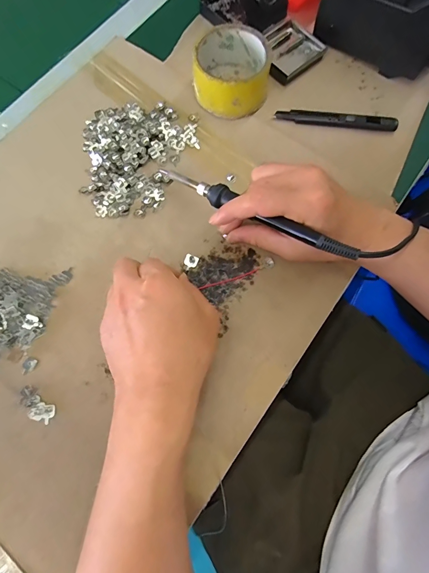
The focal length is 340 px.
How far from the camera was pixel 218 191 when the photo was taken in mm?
313

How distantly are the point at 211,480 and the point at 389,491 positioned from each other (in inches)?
7.46

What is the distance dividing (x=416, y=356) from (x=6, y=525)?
64.3cm

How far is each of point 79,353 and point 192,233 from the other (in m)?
0.163

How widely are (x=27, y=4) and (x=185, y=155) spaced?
0.998 m

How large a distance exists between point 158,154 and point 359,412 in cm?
42.2

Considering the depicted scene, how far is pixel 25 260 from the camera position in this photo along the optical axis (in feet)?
1.117

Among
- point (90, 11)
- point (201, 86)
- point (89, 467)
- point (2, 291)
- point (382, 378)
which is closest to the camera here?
point (89, 467)

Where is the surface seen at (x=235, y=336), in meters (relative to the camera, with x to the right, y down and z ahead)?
(0.020, 0.048, 0.326)

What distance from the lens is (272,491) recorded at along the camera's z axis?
0.354 m

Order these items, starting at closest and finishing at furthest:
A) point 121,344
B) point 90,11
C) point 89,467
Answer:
point 121,344
point 89,467
point 90,11

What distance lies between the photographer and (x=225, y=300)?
0.335 m

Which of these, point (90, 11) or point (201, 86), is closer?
point (201, 86)

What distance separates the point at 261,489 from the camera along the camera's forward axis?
354 mm

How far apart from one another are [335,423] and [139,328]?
0.326 m

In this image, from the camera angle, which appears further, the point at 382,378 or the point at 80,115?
the point at 382,378

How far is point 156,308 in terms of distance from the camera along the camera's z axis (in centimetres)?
24.5

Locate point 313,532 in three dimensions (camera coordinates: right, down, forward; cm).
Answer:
(10.6, 26.3, 36.0)

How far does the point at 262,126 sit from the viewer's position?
0.392 m

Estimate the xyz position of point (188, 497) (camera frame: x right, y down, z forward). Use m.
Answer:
(-0.022, 0.177, 0.282)

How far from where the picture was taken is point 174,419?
227 mm

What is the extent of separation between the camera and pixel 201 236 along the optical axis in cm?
35.3
